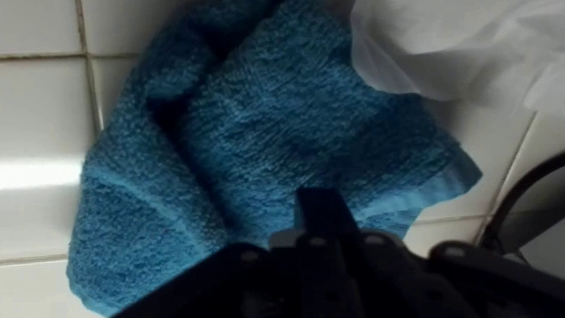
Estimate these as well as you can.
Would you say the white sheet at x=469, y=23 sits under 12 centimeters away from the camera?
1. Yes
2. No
2

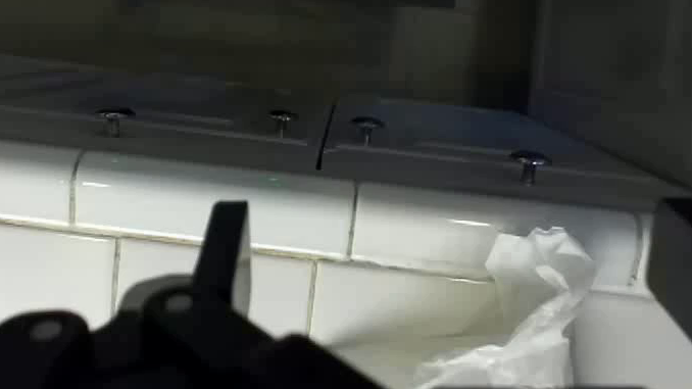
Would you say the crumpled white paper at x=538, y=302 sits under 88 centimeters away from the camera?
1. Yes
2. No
1

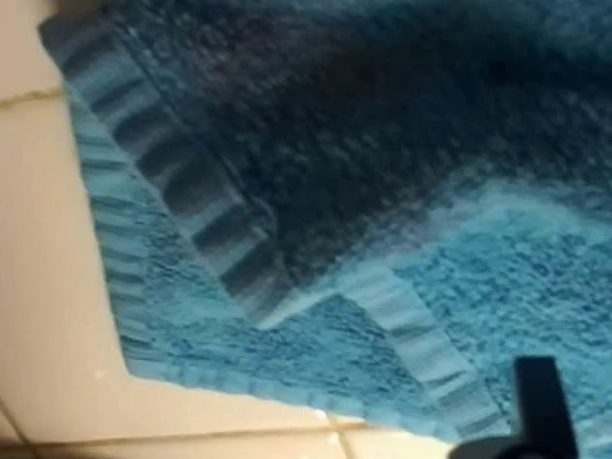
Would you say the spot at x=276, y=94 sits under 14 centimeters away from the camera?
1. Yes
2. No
2

